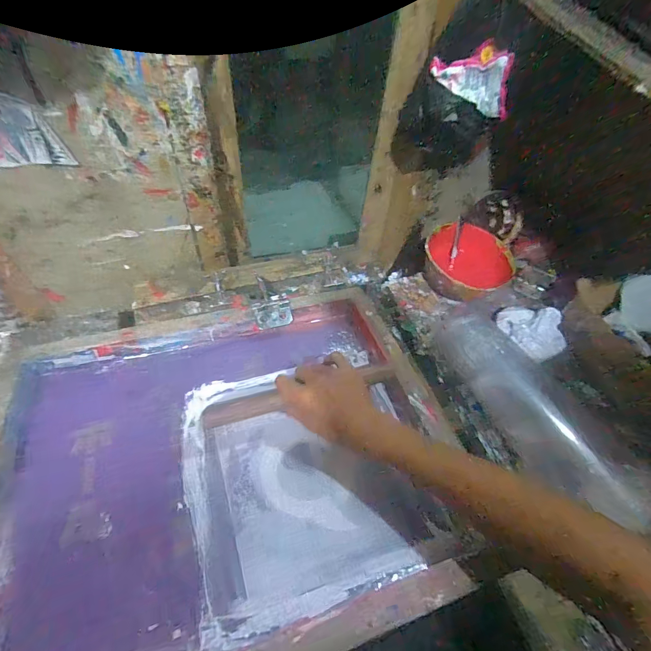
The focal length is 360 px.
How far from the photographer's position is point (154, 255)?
666mm

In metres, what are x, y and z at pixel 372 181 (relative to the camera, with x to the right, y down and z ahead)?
(0.105, -0.319, 0.803)

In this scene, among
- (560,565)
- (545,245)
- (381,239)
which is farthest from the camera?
(381,239)

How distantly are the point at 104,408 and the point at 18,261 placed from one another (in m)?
0.303

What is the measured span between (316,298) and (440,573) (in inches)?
16.42

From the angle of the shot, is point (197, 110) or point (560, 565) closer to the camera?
point (560, 565)

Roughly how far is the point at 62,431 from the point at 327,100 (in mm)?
749

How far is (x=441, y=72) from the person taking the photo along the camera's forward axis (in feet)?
1.764

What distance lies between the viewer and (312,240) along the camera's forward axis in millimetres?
938

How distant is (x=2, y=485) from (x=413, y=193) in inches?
31.83

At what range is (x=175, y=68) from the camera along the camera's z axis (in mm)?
477

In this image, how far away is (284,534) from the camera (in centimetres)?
41.3

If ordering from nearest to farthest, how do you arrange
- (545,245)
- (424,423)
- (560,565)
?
(560,565), (424,423), (545,245)

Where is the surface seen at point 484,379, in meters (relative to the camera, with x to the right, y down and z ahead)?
(0.245, 0.083, 0.557)

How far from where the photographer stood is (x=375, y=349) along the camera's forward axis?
1.869ft

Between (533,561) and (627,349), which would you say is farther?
(627,349)

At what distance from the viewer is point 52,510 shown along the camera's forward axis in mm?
409

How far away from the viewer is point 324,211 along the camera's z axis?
89.1cm

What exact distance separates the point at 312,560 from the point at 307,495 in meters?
0.067

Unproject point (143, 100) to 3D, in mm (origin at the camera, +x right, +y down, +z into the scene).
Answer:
(-245, -302, 486)

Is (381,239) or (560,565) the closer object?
(560,565)

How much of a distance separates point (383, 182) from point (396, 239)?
0.134m

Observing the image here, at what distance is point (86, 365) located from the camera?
1.736 ft
